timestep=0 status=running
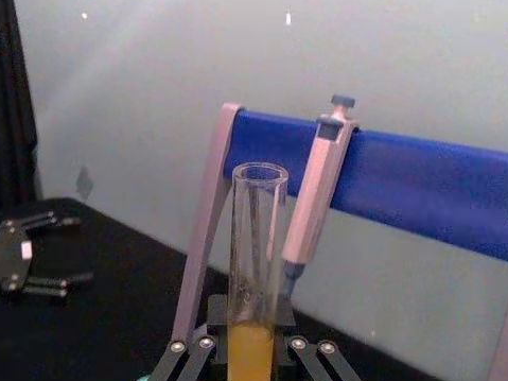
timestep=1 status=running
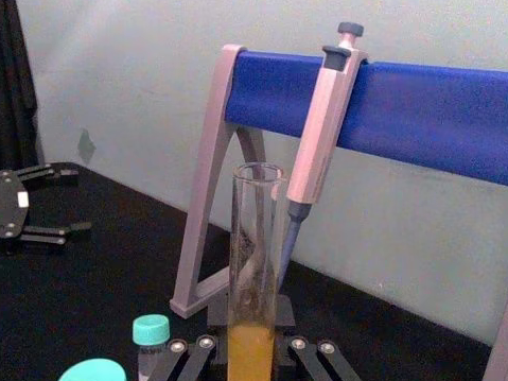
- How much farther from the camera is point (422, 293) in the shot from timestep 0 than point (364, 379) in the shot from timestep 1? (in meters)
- 0.074 meters
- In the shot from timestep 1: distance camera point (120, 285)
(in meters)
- 0.482 meters
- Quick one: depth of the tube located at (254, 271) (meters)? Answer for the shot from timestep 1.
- 0.126 meters
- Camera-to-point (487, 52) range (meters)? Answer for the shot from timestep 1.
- 0.357 meters
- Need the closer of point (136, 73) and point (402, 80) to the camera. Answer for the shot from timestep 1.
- Point (402, 80)
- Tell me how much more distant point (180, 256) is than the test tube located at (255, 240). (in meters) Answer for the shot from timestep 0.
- 0.550 meters
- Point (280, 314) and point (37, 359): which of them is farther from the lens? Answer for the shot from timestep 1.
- Point (37, 359)
